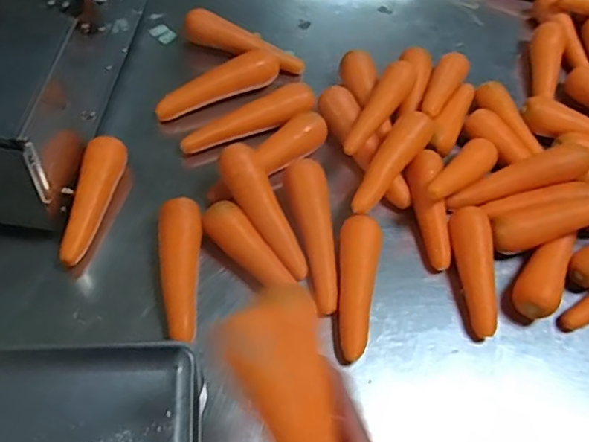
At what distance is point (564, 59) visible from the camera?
851mm

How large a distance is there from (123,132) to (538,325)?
55.3 centimetres

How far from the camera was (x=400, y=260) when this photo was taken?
659 millimetres

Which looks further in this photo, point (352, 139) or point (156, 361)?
point (352, 139)

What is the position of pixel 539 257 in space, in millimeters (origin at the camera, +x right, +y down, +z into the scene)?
(283, 43, 646)

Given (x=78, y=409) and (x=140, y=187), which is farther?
(x=140, y=187)

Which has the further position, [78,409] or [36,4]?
[36,4]

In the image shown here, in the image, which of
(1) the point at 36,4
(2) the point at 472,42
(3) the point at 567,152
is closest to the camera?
(1) the point at 36,4

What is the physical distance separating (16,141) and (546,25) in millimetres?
773

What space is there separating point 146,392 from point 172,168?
326mm

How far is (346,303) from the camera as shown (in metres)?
0.596

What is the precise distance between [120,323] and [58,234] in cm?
12.6

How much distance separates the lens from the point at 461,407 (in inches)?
22.66

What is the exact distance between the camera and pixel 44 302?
0.584 metres

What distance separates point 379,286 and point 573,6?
607 mm

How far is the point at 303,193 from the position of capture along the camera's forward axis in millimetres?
651

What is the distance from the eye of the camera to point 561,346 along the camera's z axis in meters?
0.626

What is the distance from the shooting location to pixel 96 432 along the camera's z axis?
0.421 meters

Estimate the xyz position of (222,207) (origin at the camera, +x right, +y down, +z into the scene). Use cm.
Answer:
(-7.9, -1.4, 61.5)

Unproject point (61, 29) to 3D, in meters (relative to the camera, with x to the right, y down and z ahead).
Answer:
(-0.231, -0.190, 0.554)

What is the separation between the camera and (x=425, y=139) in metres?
0.687

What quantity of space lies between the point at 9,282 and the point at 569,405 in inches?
24.05

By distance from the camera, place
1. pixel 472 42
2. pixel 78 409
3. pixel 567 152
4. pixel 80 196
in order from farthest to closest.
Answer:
1. pixel 472 42
2. pixel 567 152
3. pixel 80 196
4. pixel 78 409
